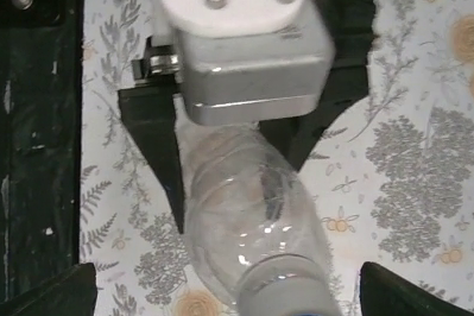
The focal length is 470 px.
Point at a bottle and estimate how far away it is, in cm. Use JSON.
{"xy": [256, 235], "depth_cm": 16.9}
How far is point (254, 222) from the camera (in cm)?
17.2
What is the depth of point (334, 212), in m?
0.40
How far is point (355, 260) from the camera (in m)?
0.39
